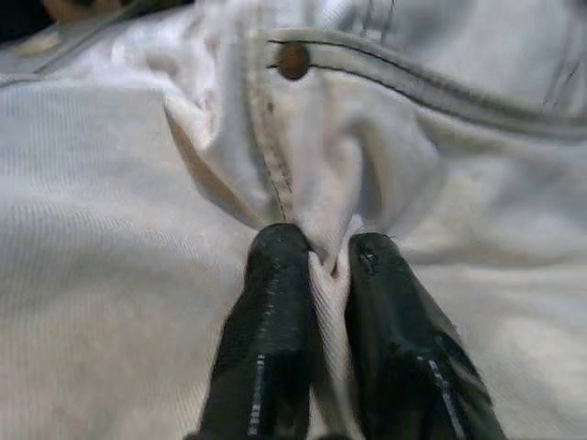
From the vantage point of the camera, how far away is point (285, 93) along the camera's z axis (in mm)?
92

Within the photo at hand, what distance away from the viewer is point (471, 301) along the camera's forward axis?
98 mm

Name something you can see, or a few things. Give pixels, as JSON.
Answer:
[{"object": "button", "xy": [293, 61]}]

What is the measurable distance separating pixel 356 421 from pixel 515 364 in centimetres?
4.1

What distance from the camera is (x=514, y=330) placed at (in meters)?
0.09

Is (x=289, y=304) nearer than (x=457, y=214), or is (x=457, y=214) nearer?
(x=289, y=304)

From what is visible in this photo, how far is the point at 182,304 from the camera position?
8.2 cm

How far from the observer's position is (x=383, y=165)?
0.307 feet

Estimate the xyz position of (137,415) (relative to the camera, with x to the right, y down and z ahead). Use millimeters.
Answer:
(-30, 37, 70)

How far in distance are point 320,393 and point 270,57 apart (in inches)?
3.09

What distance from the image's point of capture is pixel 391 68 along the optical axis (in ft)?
0.31

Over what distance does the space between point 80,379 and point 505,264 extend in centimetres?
10.6

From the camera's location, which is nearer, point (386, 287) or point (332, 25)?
point (386, 287)

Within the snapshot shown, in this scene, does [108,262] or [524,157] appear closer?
[108,262]

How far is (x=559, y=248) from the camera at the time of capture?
10.2 centimetres

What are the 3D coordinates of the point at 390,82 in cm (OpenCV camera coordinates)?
(2.4, -3.5, 9.3)

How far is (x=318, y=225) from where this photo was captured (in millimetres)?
86
